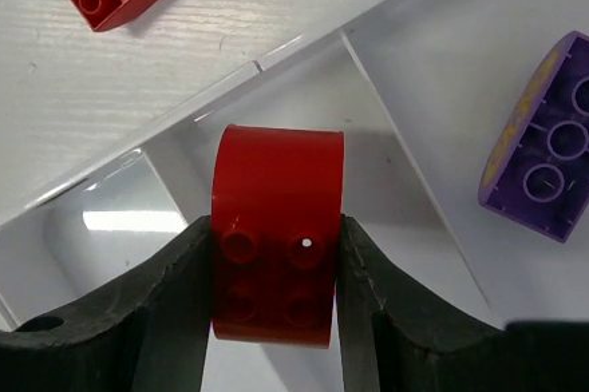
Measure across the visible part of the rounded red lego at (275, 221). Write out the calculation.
Real span ≈ 5.7 cm
Edges: (268, 341), (281, 129)
Apparent span = √((281 − 268)² + (341 − 129)²) = 212 px
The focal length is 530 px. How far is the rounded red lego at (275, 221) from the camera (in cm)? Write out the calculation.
Depth = focal length × real span ÷ apparent span = 530 × 5.7 ÷ 212 = 14.2 cm
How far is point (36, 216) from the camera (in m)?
0.21
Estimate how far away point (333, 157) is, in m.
0.14
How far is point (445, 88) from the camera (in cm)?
19.4
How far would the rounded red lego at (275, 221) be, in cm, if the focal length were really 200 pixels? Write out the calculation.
Depth = focal length × real span ÷ apparent span = 200 × 5.7 ÷ 212 = 5.4 cm
